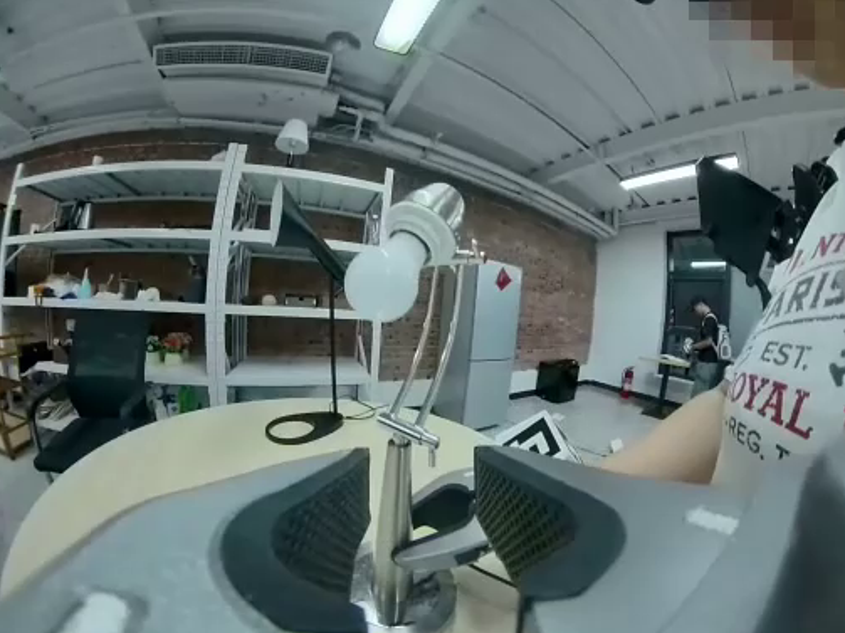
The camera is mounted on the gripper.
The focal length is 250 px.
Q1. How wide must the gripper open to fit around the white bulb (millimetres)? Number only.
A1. 42

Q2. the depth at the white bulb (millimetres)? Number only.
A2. 150

